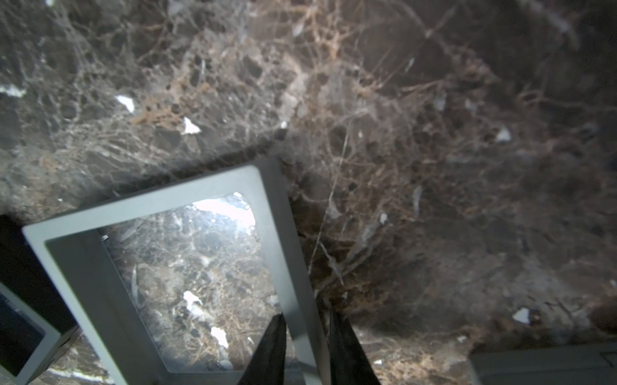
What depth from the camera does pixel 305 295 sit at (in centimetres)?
8.6

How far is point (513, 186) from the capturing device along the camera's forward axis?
2.88 inches

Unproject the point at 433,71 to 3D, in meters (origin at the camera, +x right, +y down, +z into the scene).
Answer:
(0.040, -0.037, 0.068)

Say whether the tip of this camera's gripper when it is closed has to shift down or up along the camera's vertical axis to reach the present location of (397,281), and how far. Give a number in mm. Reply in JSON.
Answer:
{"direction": "up", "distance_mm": 18}

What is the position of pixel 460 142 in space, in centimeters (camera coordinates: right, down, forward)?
(5.2, -1.7, 7.2)

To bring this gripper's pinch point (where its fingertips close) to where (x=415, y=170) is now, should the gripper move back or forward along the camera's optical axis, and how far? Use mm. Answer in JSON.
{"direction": "back", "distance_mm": 18}

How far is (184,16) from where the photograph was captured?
7.5 centimetres

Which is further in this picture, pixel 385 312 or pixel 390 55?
pixel 385 312

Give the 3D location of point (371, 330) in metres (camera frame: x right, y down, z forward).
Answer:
(0.030, 0.057, 0.099)

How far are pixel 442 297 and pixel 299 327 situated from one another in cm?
5.9

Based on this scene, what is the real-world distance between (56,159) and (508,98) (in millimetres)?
182

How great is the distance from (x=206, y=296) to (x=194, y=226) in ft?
0.12

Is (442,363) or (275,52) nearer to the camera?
(275,52)

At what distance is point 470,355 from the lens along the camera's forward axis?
0.09m

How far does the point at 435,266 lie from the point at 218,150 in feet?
0.32

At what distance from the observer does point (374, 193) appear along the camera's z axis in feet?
0.27

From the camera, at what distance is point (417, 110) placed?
0.07 metres

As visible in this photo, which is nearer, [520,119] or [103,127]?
[520,119]

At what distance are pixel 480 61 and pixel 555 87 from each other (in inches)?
0.88

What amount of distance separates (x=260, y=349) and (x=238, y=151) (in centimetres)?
6.6

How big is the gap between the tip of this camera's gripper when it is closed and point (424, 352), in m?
0.06

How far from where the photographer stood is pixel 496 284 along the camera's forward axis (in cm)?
8.4

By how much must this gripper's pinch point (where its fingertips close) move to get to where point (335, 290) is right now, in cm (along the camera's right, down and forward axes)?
(1.3, -1.2, 0.1)

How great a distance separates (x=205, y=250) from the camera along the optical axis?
0.333 feet

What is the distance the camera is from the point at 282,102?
7.8cm
